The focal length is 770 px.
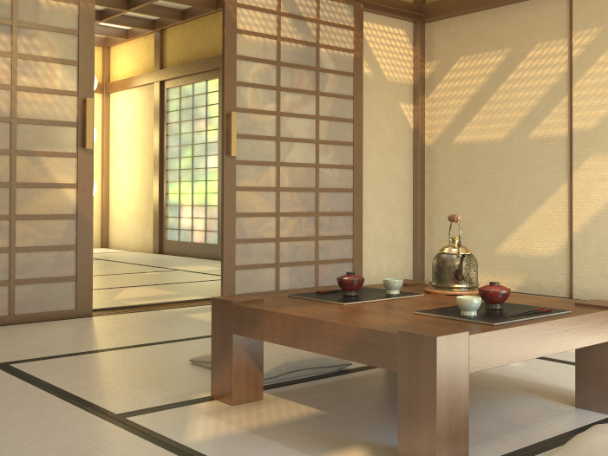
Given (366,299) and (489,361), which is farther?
(366,299)

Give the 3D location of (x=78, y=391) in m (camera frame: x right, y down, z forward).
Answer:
(-0.81, 0.58, 2.78)

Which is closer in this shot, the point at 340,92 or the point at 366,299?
the point at 366,299

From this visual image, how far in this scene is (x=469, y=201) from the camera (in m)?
6.25

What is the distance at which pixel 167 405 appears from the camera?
103 inches

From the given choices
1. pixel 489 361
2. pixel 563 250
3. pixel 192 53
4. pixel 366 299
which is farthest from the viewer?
pixel 192 53

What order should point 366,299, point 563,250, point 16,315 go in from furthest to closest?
point 563,250
point 16,315
point 366,299

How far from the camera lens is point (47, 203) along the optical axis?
4400 mm

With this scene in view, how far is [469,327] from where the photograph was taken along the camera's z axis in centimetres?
213

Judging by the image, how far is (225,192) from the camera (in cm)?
519

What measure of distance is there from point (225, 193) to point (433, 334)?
11.1 feet

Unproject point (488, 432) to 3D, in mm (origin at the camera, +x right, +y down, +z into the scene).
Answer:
(549, 606, 2319)

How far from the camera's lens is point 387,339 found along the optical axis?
80.8 inches

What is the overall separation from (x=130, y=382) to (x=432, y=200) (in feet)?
13.5

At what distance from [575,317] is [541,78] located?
3774mm

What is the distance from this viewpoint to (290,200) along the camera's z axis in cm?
557

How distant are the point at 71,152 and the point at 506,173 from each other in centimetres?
330

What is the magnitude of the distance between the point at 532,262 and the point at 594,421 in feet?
11.5

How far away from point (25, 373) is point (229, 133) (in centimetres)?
251

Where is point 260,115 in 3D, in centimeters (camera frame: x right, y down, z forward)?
(-30, -79, 537)

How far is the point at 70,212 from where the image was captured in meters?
4.49

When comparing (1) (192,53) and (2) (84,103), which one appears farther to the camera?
(1) (192,53)

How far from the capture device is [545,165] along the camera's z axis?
5.72 meters
